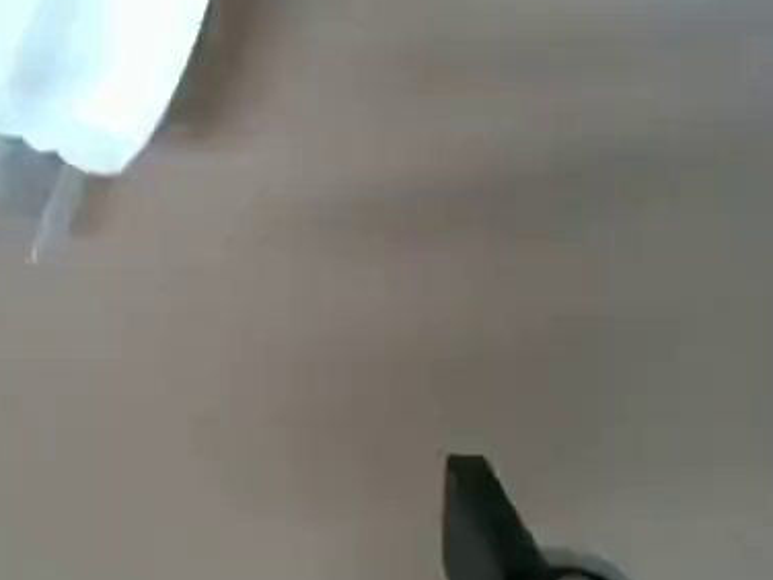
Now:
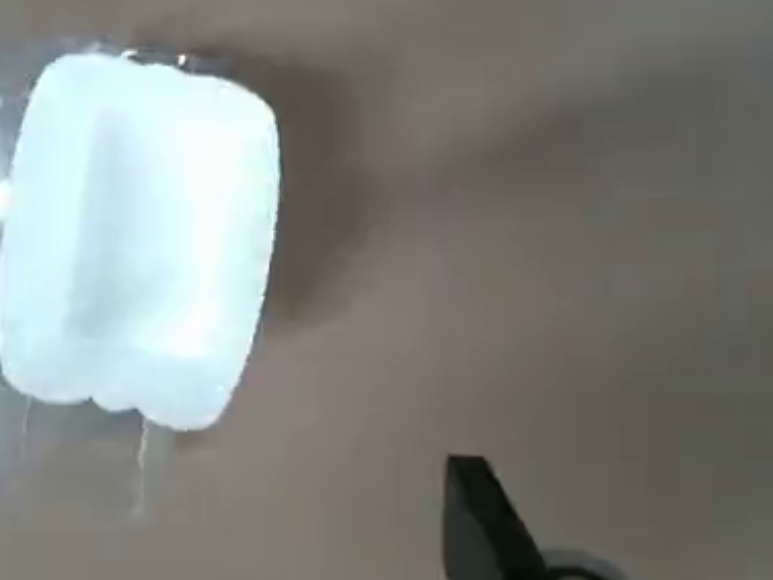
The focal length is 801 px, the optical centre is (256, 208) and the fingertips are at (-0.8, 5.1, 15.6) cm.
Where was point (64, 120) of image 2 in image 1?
out of view
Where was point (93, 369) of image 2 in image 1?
[25, 116]
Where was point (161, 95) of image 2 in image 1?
out of view
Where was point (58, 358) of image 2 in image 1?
out of view
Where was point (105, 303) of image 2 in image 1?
[42, 70]
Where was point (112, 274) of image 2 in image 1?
[51, 48]
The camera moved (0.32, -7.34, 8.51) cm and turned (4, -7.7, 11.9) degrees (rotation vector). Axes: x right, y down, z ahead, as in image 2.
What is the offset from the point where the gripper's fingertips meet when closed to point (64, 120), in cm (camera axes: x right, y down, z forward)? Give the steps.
Same point in image 1: out of view, so can't triangulate
Depth by eye ≈ 34.0 cm
Right of the camera = (x − centre x) × depth / focal length = (64 − 256) × 34.0 / 801 = -8.1 cm
Down from the camera = (y − centre y) × depth / focal length = (120 − 208) × 34.0 / 801 = -3.7 cm
Offset = (right, down, depth) − fingertips = (-8.1, -3.7, 34.0) − (-0.8, 5.1, 15.6) = (-7.3, -8.8, 18.4) cm
Between the fingers? no
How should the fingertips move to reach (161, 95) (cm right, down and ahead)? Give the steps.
Same point in image 1: out of view, so can't triangulate
Depth by eye ≈ 33.8 cm
Right of the camera = (x − centre x) × depth / focal length = (161 − 256) × 33.8 / 801 = -4.0 cm
Down from the camera = (y − centre y) × depth / focal length = (95 − 208) × 33.8 / 801 = -4.8 cm
Offset = (right, down, depth) − fingertips = (-4.0, -4.8, 33.8) − (-0.8, 5.1, 15.6) = (-3.2, -9.9, 18.2) cm
Between the fingers? no
